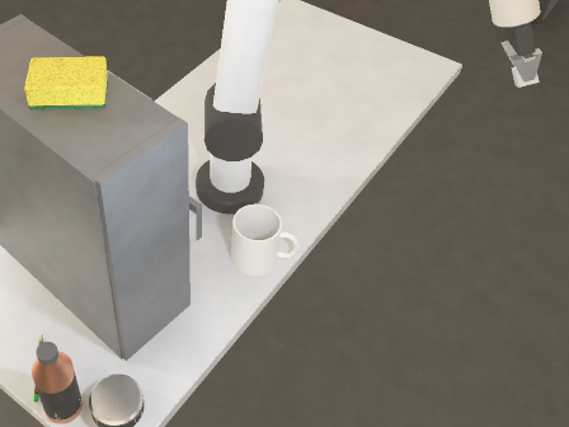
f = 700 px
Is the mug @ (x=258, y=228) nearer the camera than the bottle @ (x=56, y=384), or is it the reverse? The bottle, I think.
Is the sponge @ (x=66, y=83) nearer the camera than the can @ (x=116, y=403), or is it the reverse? The sponge, I think.
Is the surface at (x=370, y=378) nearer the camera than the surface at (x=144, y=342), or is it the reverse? The surface at (x=144, y=342), I think.
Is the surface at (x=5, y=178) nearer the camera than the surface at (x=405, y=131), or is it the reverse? The surface at (x=5, y=178), I think.
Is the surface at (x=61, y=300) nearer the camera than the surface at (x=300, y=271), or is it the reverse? The surface at (x=61, y=300), I think.
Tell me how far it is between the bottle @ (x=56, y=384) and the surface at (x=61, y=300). My estimate is 9.8 inches.
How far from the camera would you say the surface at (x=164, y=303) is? The camera is 45.9 inches from the surface at (x=164, y=303).
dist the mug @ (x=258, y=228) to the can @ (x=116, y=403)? Estimated: 16.7 inches.
